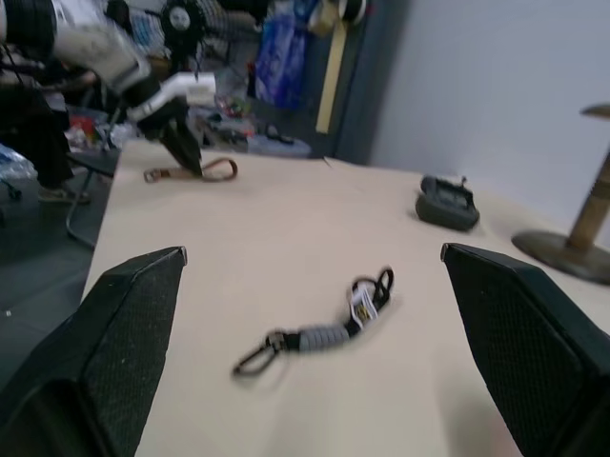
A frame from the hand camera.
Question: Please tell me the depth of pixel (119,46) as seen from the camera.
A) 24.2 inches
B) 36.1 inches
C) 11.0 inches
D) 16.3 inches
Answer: D) 16.3 inches

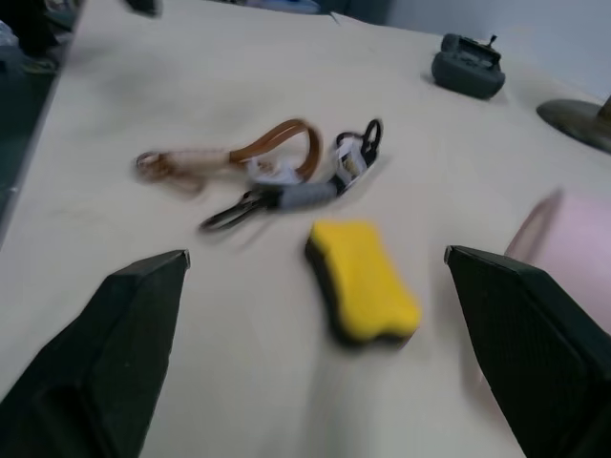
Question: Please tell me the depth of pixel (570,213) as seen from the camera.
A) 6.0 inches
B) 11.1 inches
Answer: A) 6.0 inches

